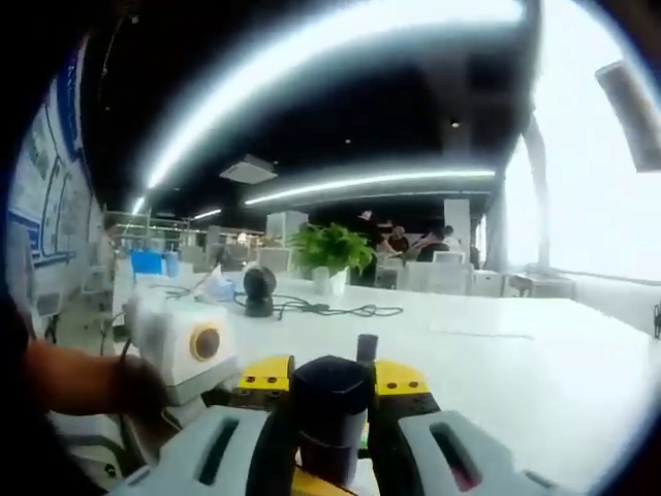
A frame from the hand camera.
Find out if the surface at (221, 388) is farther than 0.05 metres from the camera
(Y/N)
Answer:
Y
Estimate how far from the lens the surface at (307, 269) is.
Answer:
Depth: 0.95 metres.
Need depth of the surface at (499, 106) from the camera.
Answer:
It's 1.67 metres away.
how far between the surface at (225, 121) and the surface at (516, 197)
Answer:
It's about 4.52 metres.
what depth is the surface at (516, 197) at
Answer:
That's 2.65 metres.
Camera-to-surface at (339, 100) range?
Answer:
It's roughly 2.10 metres from the lens.
